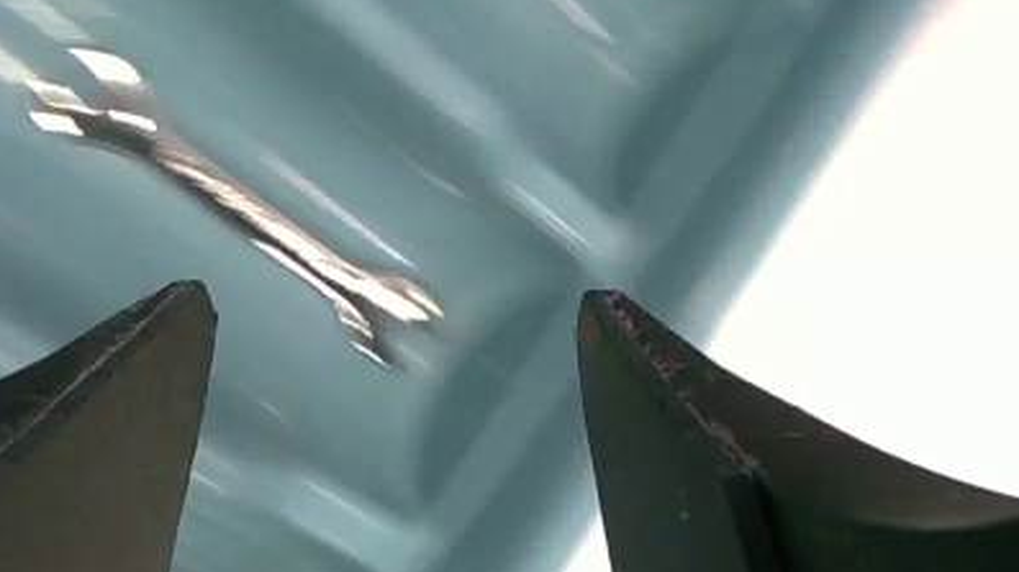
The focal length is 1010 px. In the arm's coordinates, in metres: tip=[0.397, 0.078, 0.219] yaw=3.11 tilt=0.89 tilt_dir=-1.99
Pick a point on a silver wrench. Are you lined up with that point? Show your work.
Silver wrench: at (121, 124)
Going straight down, the gripper lands at: (172, 201)
Gap right in the image ≈ -0.015 m
Gap up in the image ≈ 0.025 m
Image right, in the arm's axes = (cos(yaw), sin(yaw)) = (cos(3.11), sin(3.11)) = (-1.000, 0.032)
Image up, in the arm's axes = (-sin(yaw), cos(yaw)) = (-0.032, -1.000)
Move = gap right × image right + gap up × image up = -0.015 × (-1.000, 0.032) + 0.025 × (-0.032, -1.000) = (0.014, -0.025) m
Target = tip + move = (0.397, 0.078) + (0.014, -0.025) = (0.411, 0.053) m
Distance to move = √(0.014² + (-0.025)²) = 0.029 m
Lined up (within 0.02 m)? 0.029 ≥ 0.02, so no
